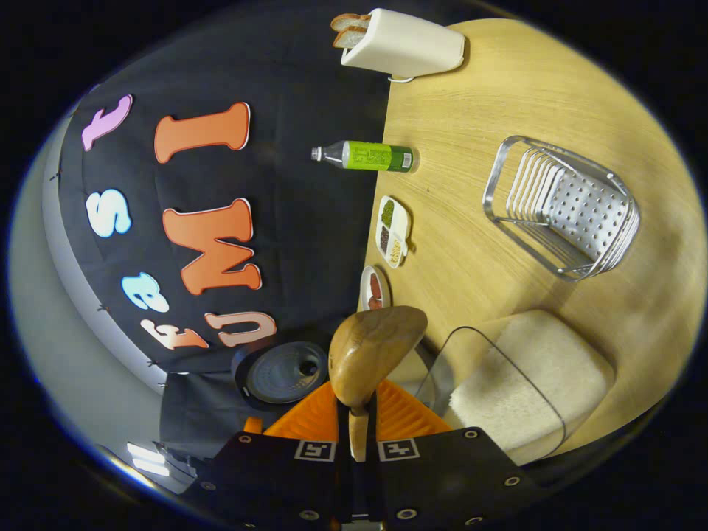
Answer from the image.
Let me know the depth of point (368, 439). (Unit: millimetres) Answer in JSON.
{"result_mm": 68}

Estimate depth: point (255, 198). (Unit: millimetres) Answer in JSON.
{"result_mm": 625}

Is point (202, 420) more in the foreground than point (201, 157)? Answer in JSON.
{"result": false}

In three-dimensional space, how far apart are point (255, 198) and point (202, 420)? (Unit: millimetres) Answer in JSON.
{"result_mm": 1292}

Pick the farther one: point (284, 126) or point (252, 371). Answer in JSON.
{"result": "point (284, 126)"}

So how far away from us is point (495, 415) in this picture? (Unit: millimetres) Answer in JSON.
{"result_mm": 189}

